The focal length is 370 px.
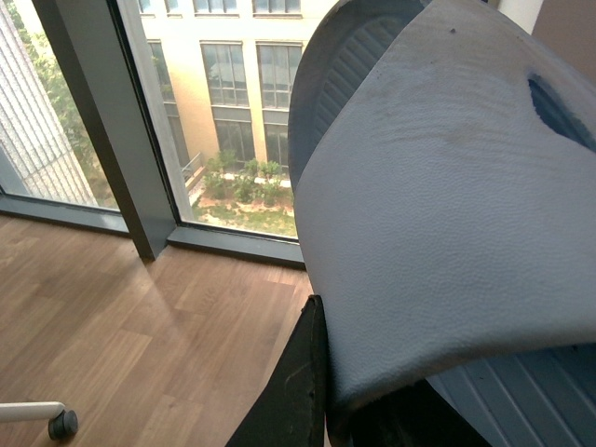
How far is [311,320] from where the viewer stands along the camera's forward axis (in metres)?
0.08

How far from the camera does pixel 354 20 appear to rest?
14.0cm

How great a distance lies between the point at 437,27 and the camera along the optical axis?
98 mm

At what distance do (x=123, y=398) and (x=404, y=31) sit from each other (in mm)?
929

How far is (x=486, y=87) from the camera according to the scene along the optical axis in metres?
0.08

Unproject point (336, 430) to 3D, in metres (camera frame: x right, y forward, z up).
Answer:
(0.007, 0.069, -0.038)

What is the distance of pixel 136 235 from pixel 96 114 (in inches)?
14.99

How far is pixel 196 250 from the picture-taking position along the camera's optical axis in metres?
1.20

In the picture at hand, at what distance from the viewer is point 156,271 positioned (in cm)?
113.6

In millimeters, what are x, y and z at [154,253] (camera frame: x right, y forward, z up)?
(-445, 1149, -79)

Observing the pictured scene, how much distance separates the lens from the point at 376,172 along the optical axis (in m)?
0.09

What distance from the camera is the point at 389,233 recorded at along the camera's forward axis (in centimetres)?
7.5

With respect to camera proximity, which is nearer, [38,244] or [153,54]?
[153,54]

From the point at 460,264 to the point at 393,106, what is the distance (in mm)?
45

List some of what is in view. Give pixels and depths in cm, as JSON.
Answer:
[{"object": "small caster wheel", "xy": [63, 424], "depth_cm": 74.6}]

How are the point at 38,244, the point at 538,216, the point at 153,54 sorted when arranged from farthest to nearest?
the point at 38,244
the point at 153,54
the point at 538,216

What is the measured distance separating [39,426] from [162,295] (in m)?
0.39

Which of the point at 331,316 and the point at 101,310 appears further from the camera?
the point at 101,310
